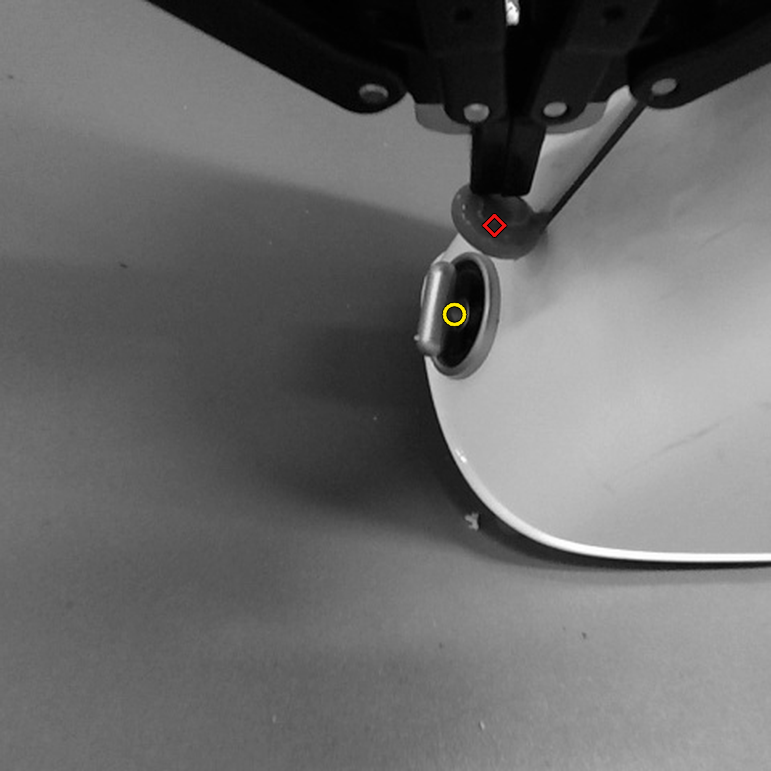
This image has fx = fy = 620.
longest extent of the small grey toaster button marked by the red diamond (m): 0.025
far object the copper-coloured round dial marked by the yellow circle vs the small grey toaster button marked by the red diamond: copper-coloured round dial
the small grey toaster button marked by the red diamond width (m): 0.015
